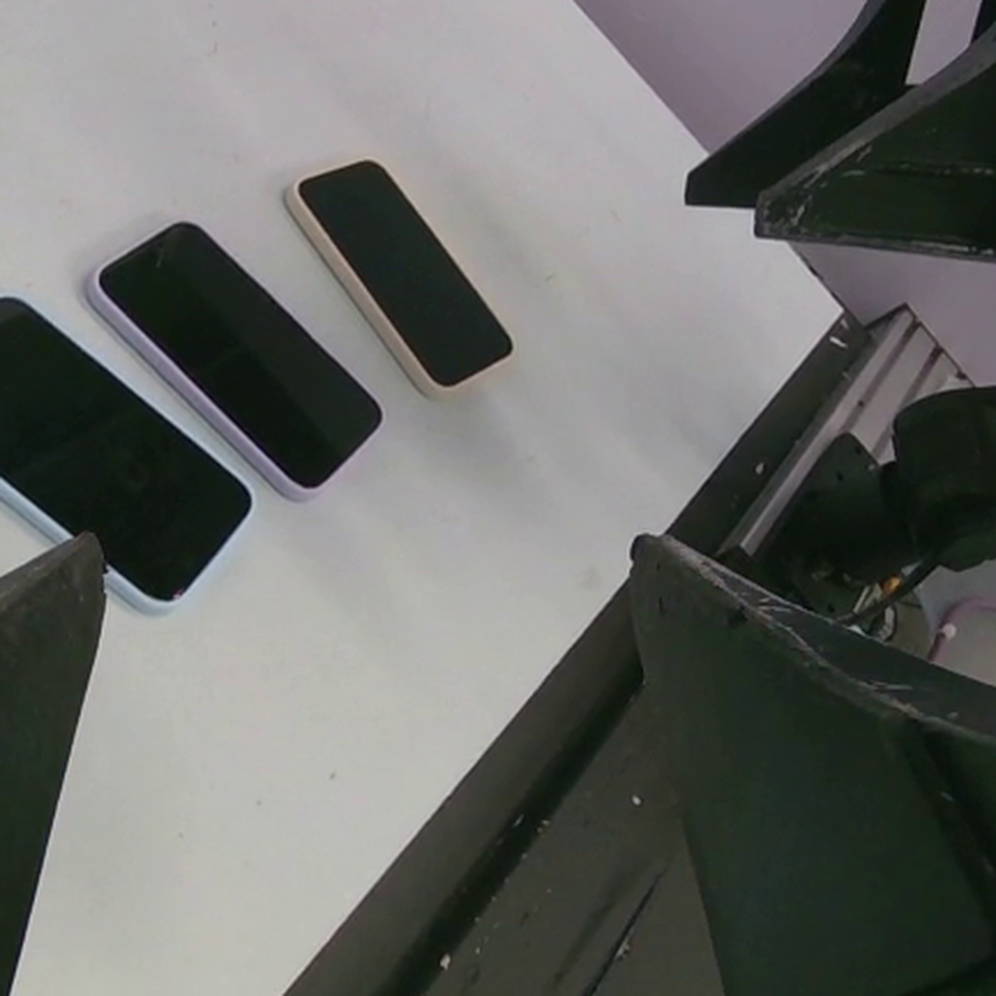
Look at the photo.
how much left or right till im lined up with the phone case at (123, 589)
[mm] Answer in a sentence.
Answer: The side-to-side move that centers the gripper on the phone case at (123, 589) is 101 millimetres left.
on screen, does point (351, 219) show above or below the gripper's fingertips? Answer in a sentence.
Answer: In the image, point (351, 219) is above the gripper's fingertips.
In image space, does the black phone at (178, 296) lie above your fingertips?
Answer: Yes.
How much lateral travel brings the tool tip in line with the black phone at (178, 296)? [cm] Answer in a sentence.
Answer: Lining my fingers up with the black phone at (178, 296) takes a sideways move of 9.3 centimetres left.
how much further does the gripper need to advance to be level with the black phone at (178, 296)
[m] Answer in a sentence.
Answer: Only counting the approach direction, the black phone at (178, 296) is forward of the fingertip plane by 0.256 metres.
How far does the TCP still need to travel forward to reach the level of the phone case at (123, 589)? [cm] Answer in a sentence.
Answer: Measured along the approach axis, the fingertips are short of the phone case at (123, 589) by 11.1 centimetres.
